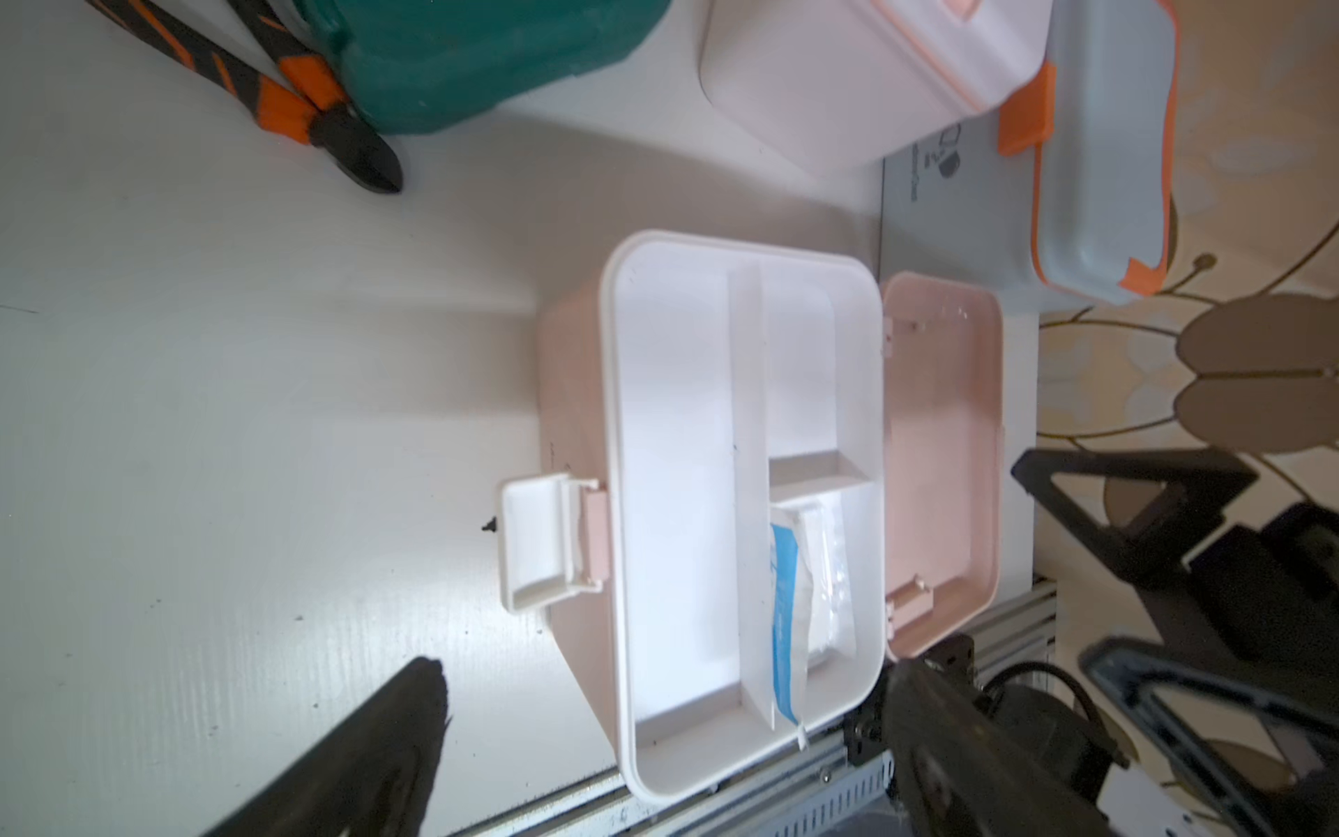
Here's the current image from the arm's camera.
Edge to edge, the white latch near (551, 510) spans 39 millimetres.
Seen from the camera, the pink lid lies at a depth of 321 millimetres.
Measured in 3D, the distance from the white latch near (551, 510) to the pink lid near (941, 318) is 290 millimetres.
